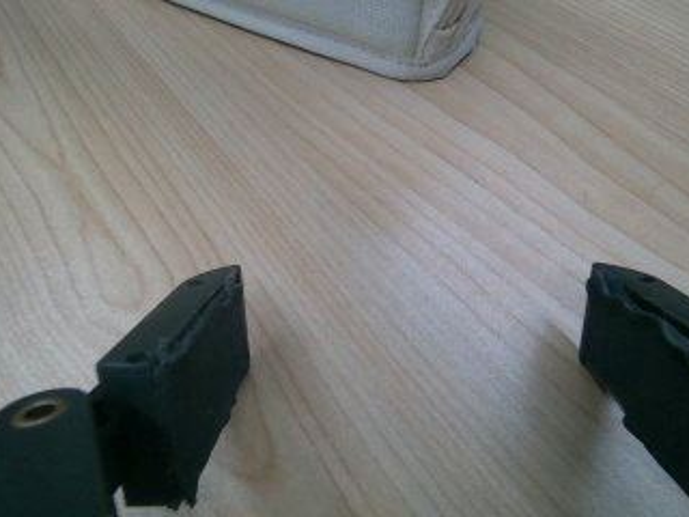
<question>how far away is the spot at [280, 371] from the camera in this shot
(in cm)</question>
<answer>10.1cm</answer>
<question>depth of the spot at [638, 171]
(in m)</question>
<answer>0.124m</answer>
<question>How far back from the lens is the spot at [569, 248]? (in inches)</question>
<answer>4.4in</answer>
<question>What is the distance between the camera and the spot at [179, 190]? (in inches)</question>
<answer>5.0in</answer>
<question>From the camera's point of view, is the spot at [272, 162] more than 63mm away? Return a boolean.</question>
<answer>true</answer>
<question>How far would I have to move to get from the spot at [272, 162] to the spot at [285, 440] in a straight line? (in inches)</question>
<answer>2.9in</answer>
